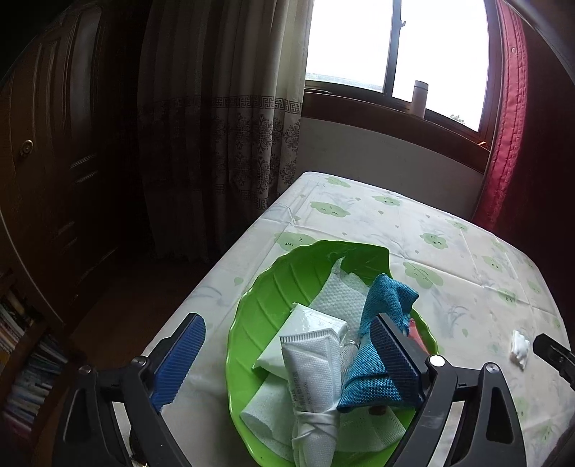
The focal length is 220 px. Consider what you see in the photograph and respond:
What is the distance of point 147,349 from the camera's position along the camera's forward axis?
16.5 cm

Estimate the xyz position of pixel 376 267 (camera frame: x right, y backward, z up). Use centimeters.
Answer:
(9.9, -23.7, -1.6)

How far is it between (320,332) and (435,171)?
0.899 metres

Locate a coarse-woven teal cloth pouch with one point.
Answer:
(381, 313)

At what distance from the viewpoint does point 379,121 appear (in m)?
0.690

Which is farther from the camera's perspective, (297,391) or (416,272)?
(416,272)

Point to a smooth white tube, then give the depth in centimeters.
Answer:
[313, 362], 11.9 centimeters

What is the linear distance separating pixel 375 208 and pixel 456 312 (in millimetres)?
251

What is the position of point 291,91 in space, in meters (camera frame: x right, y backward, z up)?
(0.009, -0.658, 0.593)

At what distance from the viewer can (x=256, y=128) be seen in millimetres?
690

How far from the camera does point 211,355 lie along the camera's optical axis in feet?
0.568

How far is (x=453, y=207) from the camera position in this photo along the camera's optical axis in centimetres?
74.9

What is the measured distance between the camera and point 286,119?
2.386 ft

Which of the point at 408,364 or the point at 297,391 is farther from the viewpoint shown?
the point at 297,391

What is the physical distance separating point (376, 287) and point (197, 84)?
945 millimetres

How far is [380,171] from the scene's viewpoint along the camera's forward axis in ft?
2.616

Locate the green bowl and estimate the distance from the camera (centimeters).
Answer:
(273,305), 20.2 centimeters

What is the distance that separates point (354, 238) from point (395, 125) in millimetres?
661

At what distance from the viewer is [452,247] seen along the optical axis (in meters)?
0.336

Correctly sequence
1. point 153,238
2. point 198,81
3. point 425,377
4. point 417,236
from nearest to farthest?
point 425,377
point 417,236
point 198,81
point 153,238
